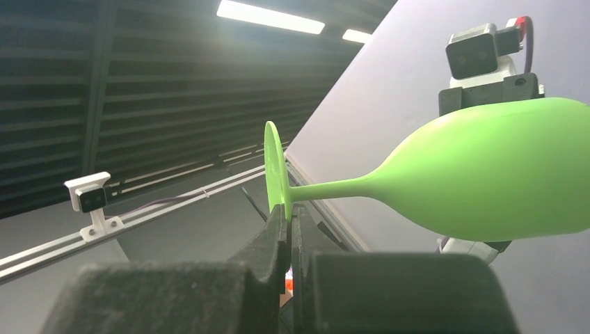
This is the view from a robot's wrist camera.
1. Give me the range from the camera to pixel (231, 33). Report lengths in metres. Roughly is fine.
2.13 metres
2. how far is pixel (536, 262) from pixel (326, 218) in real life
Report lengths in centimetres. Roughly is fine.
52 centimetres
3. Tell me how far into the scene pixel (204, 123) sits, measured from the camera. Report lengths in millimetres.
2740 millimetres
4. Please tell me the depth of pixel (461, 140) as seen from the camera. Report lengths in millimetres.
144 millimetres
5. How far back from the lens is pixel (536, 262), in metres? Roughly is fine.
0.68 metres
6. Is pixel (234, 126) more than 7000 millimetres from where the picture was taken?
no
